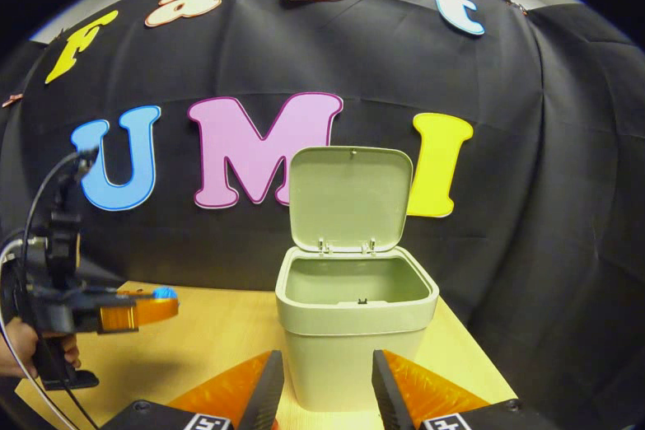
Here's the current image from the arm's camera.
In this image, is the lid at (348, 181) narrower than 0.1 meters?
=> no
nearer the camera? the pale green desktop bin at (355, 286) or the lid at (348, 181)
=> the lid
